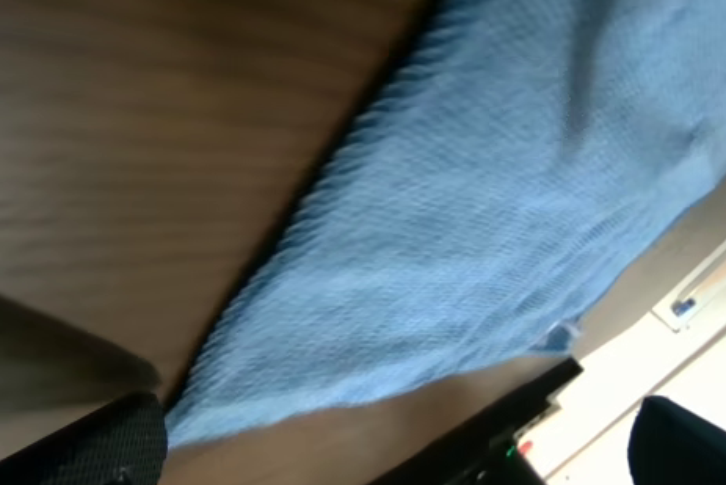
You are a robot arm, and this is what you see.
Only counting the approach direction, the cloth at pixel <516, 192> is forward of the fingertip plane by 6.0 cm.
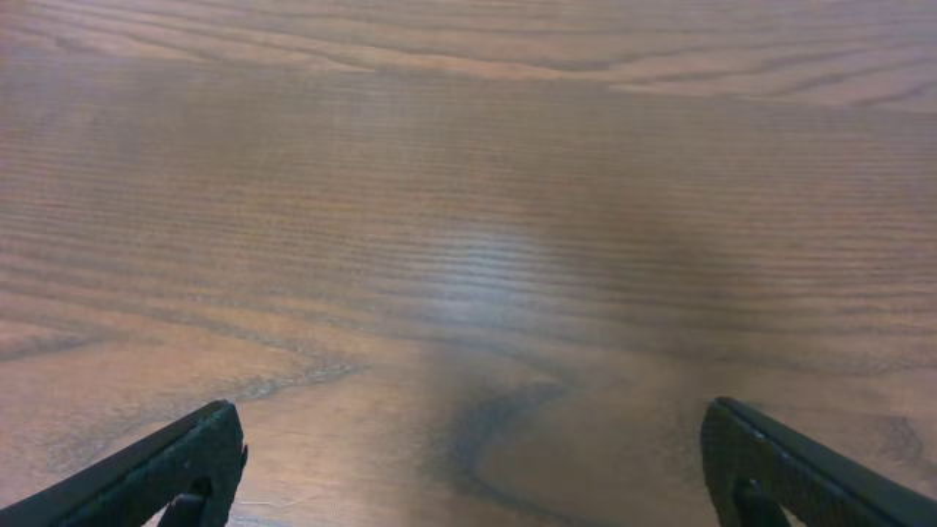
Only counting the approach direction, the pale sheen at pixel <483, 271> is forward of the fingertip plane by 12.4 cm.
